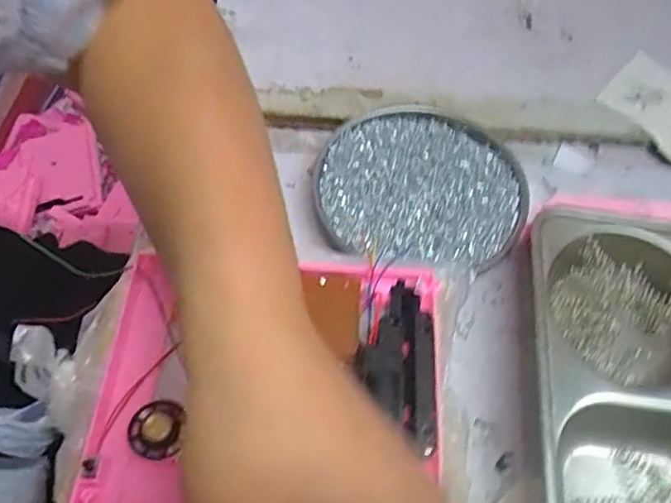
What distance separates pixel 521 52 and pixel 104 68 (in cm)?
33.8

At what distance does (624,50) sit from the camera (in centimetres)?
45.5

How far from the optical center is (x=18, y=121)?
3.942ft

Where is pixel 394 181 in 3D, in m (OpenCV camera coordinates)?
(0.039, -0.046, 0.398)

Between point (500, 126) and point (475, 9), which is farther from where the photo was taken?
point (475, 9)

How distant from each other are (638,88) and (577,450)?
0.282m

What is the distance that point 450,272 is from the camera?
0.343m

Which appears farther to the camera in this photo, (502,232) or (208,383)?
(502,232)

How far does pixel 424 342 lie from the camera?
307 millimetres

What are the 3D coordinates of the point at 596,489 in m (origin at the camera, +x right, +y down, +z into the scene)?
(0.135, 0.123, 0.307)

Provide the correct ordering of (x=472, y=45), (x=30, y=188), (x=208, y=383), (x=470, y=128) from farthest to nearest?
1. (x=30, y=188)
2. (x=472, y=45)
3. (x=470, y=128)
4. (x=208, y=383)

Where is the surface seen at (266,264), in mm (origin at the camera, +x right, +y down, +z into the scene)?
(-24, 5, 217)

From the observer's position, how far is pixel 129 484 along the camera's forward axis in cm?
28.0

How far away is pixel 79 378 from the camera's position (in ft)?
1.014

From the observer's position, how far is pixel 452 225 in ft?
1.257

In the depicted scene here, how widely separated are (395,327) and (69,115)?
1110 millimetres

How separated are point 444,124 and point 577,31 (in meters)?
0.142

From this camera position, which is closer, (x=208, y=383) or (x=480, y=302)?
(x=208, y=383)

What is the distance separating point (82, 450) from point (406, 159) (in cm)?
25.4

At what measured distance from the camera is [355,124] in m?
0.414

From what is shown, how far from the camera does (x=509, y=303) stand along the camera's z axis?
0.369 meters

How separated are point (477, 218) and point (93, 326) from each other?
232 millimetres

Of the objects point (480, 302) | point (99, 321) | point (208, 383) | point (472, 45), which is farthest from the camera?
point (472, 45)
